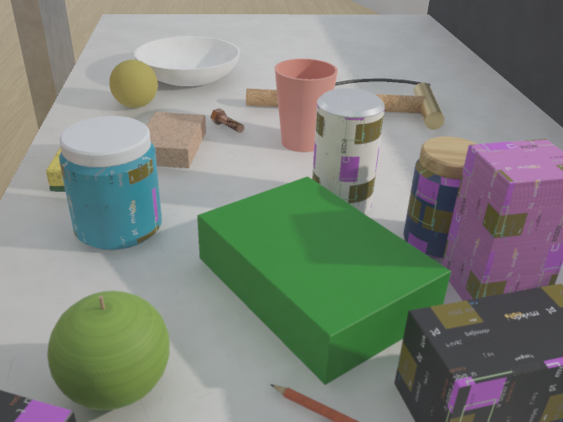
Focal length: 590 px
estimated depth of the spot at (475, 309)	39.6 centimetres
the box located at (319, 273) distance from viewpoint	46.1 centimetres
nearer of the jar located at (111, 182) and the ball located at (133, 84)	the jar
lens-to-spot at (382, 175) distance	69.8 centimetres
